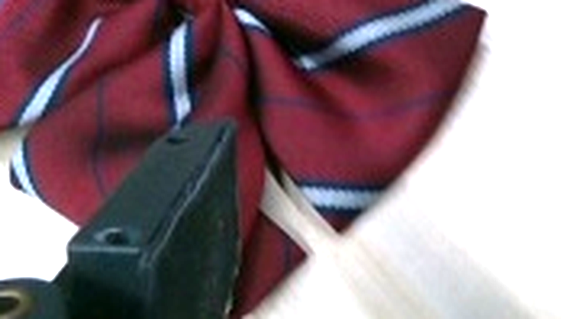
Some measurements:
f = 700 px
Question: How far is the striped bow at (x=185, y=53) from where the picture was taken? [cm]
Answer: 16.8 centimetres.

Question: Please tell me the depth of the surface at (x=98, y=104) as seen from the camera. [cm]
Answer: 17.1 centimetres.

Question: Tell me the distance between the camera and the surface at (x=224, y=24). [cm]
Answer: 16.4 centimetres.

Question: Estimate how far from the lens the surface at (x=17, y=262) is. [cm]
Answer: 17.2 centimetres.

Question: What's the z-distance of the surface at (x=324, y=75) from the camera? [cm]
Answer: 16.1 centimetres.

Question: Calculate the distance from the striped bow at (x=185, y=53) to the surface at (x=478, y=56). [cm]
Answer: 6.9 centimetres.

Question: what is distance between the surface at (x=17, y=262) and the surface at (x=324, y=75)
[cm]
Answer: 8.3 centimetres.

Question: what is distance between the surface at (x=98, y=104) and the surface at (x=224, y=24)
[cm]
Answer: 3.6 centimetres.

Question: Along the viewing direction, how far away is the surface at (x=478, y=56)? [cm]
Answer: 15.7 centimetres.

